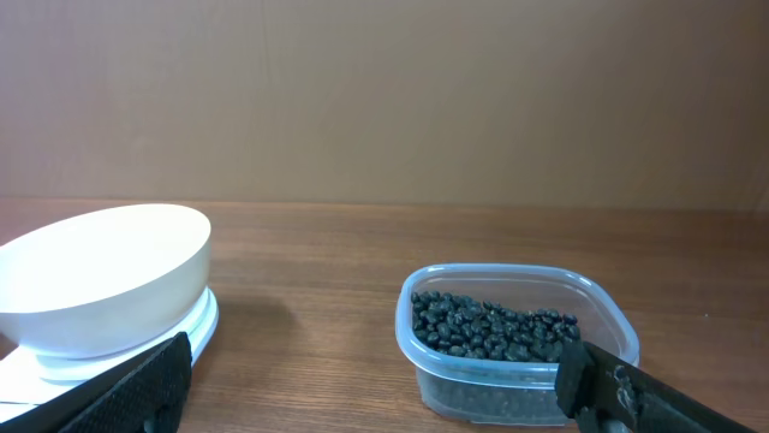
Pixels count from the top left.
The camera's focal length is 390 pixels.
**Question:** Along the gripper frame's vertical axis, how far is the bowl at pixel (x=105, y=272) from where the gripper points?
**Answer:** It's 13.6 cm down.

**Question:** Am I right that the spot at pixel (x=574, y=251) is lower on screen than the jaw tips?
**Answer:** No.

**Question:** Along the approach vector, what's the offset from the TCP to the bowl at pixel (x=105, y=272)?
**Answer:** About 24.6 cm along the axis.

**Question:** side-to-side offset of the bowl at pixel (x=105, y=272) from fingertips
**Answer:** That's 27.1 cm left.

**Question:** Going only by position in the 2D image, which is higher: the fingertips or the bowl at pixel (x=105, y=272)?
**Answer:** In the 2D image, the bowl at pixel (x=105, y=272) appears higher than the fingertips.

